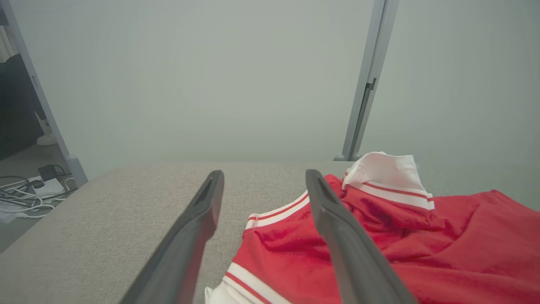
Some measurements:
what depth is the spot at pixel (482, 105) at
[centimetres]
68.6 centimetres.
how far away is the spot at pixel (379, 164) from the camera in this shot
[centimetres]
25.6 centimetres.
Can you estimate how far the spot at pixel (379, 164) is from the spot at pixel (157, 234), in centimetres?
29.0 centimetres.
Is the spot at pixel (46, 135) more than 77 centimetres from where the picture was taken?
Yes.
